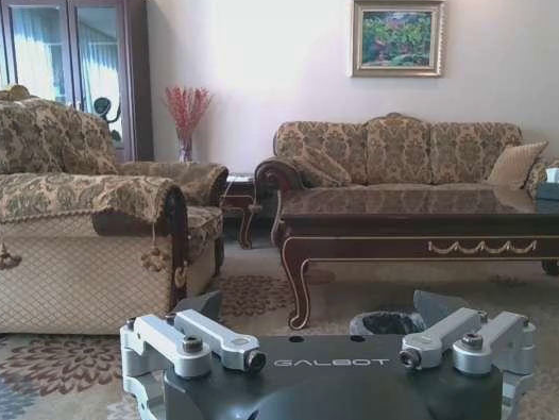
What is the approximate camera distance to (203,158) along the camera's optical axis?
12.173ft

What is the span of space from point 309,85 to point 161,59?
1333mm

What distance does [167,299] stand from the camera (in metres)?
1.621

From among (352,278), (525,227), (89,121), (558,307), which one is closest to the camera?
(525,227)

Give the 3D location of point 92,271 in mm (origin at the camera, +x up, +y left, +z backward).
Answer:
(-233, 703, -1608)

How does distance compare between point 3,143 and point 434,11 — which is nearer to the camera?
point 3,143

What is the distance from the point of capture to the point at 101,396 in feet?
4.437

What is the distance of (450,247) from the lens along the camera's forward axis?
1.711 metres

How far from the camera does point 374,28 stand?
3565mm

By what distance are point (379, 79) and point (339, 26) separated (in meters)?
0.577

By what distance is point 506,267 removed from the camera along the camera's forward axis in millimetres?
2592

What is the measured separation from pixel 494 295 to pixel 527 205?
0.554 metres

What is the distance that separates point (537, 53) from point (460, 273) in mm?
2343

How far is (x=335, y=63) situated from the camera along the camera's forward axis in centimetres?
363.8

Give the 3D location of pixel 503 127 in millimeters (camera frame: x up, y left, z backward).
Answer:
(689, -1859, -3381)

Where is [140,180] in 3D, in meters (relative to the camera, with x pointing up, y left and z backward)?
(0.105, 0.489, -1.500)

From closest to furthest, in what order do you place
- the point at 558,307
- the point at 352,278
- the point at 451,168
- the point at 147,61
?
the point at 558,307, the point at 352,278, the point at 451,168, the point at 147,61

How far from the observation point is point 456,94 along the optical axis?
11.876 feet

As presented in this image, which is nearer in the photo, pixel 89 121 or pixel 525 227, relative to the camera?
pixel 525 227

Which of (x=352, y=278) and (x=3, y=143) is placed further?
(x=352, y=278)

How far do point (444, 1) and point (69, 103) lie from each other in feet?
10.540

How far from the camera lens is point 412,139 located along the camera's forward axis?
134.89 inches

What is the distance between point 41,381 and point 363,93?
3.154 meters
